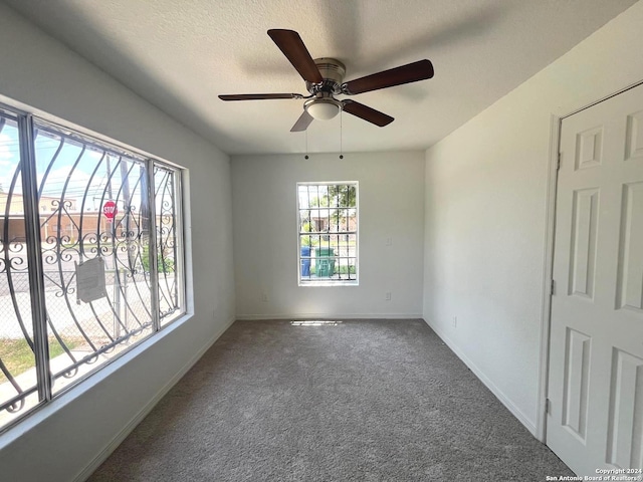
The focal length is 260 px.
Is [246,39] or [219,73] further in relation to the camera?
[219,73]

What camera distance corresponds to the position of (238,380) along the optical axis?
7.97 ft

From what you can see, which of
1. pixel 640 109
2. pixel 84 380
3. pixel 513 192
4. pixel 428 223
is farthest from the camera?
pixel 428 223

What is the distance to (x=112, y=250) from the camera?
1.90 m

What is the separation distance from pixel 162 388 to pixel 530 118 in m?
3.48

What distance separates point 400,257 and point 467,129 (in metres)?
1.85

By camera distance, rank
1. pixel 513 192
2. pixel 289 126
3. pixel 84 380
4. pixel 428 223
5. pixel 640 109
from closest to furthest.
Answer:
pixel 640 109 → pixel 84 380 → pixel 513 192 → pixel 289 126 → pixel 428 223

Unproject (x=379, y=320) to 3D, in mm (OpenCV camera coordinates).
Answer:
(839, 1160, 3818)

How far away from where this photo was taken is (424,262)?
12.4 ft

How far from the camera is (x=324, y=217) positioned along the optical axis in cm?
400

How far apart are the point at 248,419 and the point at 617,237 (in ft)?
8.08

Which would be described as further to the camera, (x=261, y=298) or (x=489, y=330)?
(x=261, y=298)

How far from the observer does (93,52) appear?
4.91 feet

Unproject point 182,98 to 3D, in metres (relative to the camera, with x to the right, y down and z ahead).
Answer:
(-1.08, -1.11, 2.05)

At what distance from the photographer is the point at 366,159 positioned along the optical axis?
375 centimetres

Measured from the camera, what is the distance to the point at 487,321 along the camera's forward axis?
90.8 inches

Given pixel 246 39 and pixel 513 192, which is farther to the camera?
pixel 513 192

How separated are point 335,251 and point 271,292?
1.14 meters

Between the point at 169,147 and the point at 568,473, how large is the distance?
3.65 meters

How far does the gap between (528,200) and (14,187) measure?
299 centimetres

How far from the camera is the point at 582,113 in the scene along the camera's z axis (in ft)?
4.72

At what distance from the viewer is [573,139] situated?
4.92ft

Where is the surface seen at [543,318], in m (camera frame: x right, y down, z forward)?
(1.43, 0.50, 1.70)
